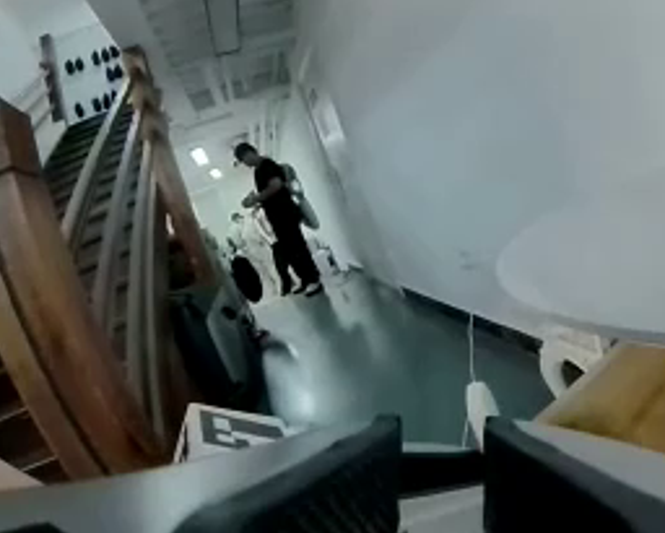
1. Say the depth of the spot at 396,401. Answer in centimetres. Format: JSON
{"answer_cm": 162.4}
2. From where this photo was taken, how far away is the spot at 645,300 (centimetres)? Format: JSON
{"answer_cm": 21.3}
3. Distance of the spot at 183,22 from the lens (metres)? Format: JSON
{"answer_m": 2.663}
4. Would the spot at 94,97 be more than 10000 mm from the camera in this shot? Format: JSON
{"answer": false}
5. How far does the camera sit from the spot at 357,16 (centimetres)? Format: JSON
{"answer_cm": 181.2}
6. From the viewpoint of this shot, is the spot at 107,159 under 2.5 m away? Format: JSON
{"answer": true}
